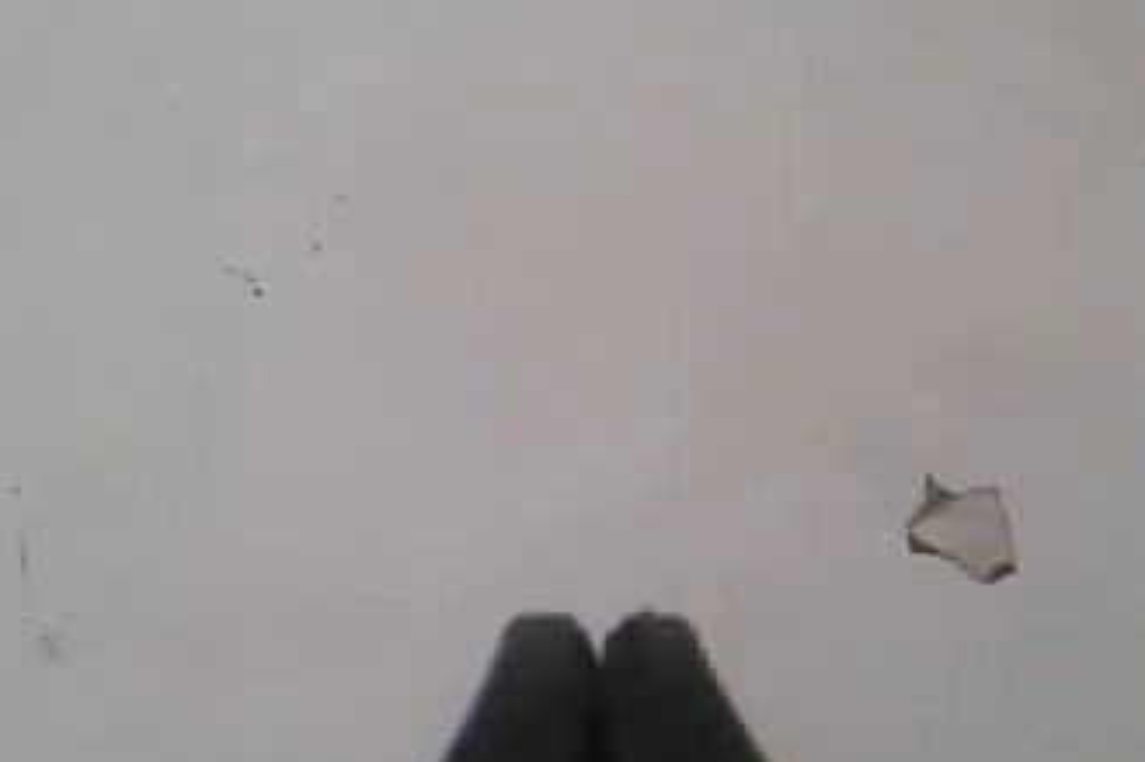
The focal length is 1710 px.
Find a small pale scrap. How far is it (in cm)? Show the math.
Position in the image: (962, 527)
Endpoints: (919, 505), (1012, 545)
Span in pixels = √((1012 - 919)² + (545 - 505)²) = 101 px
Actual span ≈ 1.8 cm
Distance from the camera = focal length × actual span / span in pixels = 1710 × 1.8 / 101 = 30.5 cm
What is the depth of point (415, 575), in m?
0.282
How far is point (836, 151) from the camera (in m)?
0.379
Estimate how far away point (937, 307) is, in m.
0.354
